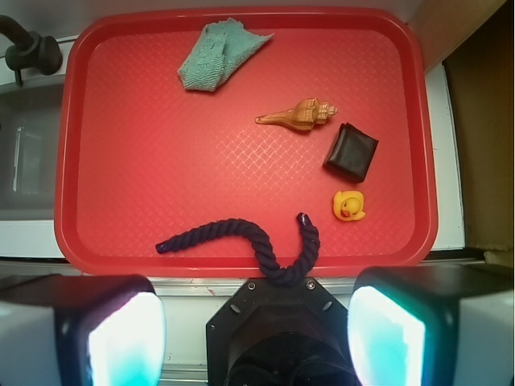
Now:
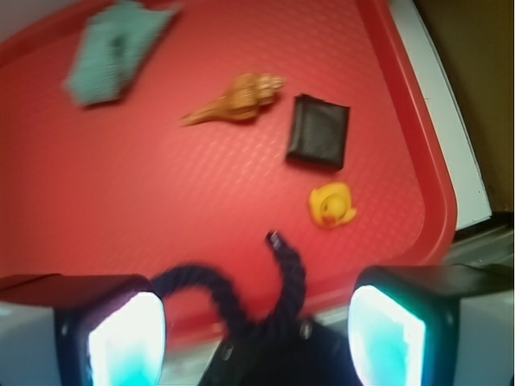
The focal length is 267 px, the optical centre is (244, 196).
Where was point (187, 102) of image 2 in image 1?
[263, 107]
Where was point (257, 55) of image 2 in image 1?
[321, 87]
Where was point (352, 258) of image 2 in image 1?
[353, 247]
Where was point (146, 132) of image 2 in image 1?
[229, 120]
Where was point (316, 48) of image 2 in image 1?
[365, 93]
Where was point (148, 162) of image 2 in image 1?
[225, 142]
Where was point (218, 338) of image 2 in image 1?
[247, 276]
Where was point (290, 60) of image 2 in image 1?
[344, 97]
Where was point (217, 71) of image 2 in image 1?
[290, 91]
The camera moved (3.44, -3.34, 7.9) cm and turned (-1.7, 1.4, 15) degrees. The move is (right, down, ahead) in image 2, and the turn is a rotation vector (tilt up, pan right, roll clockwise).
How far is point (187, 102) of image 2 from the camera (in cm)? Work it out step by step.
Match in image 1: (263, 107)
Lens distortion: small
Corrected for the turn = (263, 107) rotated by (1.7, -1.4, -15) degrees = (232, 97)
Parallax in x = 232 - 187 = 45 px
Pixels from centre = 232 - 244 = -12 px
Depth = (focal length * move right - pixels from centre * move ahead) / parallax = (267 * 3.44 - (-12) * 7.9) / 45 = (918.48 - (-94.8)) / 45 = 1013.28 / 45 = 22.5 cm
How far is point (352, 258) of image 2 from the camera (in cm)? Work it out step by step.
Match in image 1: (353, 247)
Lens distortion: small
Corrected for the turn = (353, 247) rotated by (1.7, -1.4, -15) degrees = (353, 210)
Parallax in y = 210 - 258 = -48 px
Pixels from centre = 210 - 196 = 14 px
Depth = (focal length * move down - pixels from centre * move ahead) / parallax = (267 * (-3.34) - 14 * 7.9) / (-48) = (-891.78 - 110.6) / (-48) = -1002.38 / (-48) = 20.9 cm
